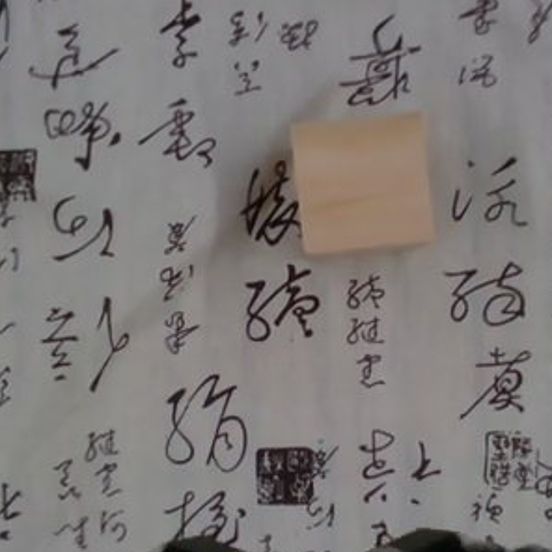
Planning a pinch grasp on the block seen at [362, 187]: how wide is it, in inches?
2.4 in
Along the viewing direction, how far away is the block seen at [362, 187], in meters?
0.384 m
